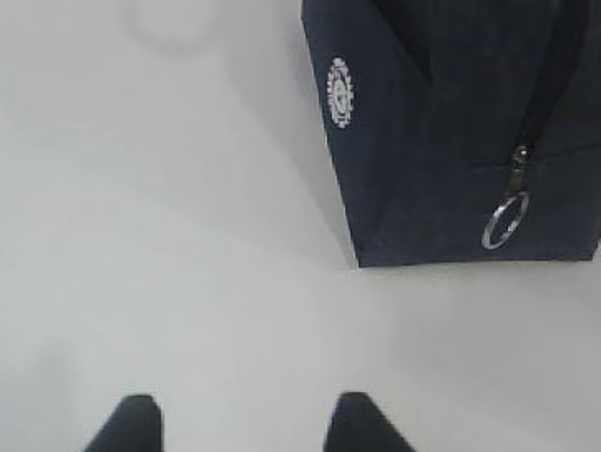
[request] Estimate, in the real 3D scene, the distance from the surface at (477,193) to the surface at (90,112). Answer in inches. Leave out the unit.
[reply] 9.7
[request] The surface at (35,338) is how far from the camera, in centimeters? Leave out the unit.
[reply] 39.5
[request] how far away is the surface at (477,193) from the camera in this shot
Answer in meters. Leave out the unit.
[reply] 0.363
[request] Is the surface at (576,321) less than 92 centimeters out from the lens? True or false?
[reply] true
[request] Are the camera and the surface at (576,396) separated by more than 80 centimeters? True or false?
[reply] false
